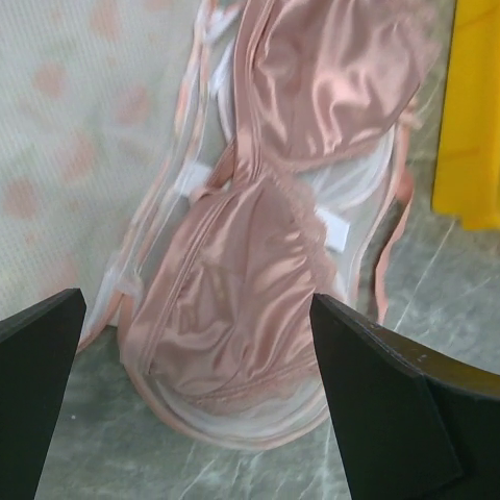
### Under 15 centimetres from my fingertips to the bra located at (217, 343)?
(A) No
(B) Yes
(B) Yes

